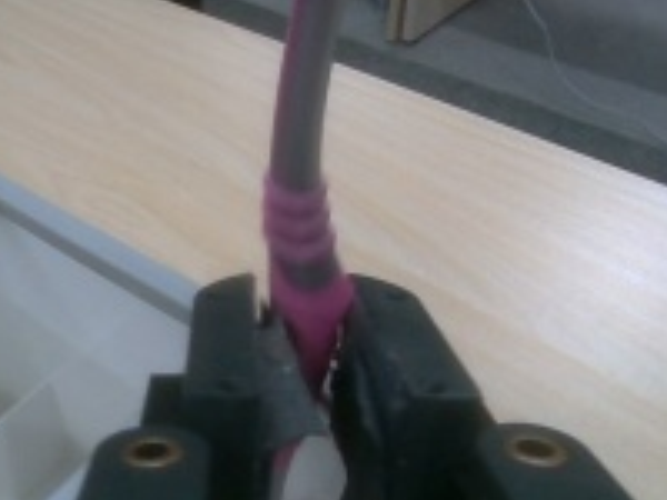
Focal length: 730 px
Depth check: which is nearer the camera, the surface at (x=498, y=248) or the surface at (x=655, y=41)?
the surface at (x=498, y=248)
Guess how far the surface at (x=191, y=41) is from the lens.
~0.432 metres
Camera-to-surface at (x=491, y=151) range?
~0.367 metres
